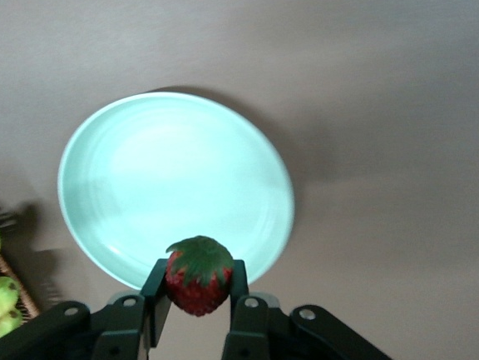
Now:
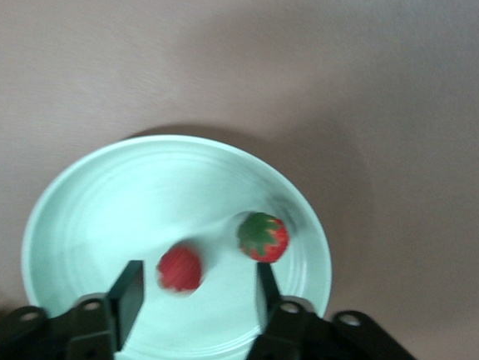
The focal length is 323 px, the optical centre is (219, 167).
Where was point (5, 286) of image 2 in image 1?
[36, 187]
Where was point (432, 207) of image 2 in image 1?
[382, 194]
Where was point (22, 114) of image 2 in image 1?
[74, 53]
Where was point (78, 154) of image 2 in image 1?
[113, 94]
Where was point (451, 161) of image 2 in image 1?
[405, 160]
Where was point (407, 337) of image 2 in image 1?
[341, 289]
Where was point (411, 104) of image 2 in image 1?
[383, 109]
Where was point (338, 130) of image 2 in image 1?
[322, 118]
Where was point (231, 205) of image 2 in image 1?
[226, 159]
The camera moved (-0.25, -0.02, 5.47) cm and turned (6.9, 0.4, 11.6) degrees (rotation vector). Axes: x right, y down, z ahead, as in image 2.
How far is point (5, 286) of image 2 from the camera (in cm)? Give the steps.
Match in image 1: (36, 187)
Lens distortion: small
Without the rotation = (36, 187) rotated by (-6.9, -0.4, -11.6) degrees = (41, 264)
Disparity in x = 41 - 5 = 36 px
Pixels from centre = 41 - 219 = -178 px
Depth = (focal length * move right - pixels from centre * move ahead) / disparity = (323 * (-0.25) - (-178) * 5.47) / 36 = (-80.75 - (-973.66)) / 36 = 892.91 / 36 = 24.8 cm
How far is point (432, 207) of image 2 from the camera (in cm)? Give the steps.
Match in image 1: (382, 194)
Lens distortion: small
Without the rotation = (382, 194) rotated by (-6.9, -0.4, -11.6) degrees = (387, 200)
Disparity in x = 387 - 432 = -45 px
Pixels from centre = 387 - 219 = 168 px
Depth = (focal length * move right - pixels from centre * move ahead) / disparity = (323 * (-0.25) - 168 * 5.47) / (-45) = (-80.75 - 918.96) / (-45) = -999.71 / (-45) = 22.2 cm
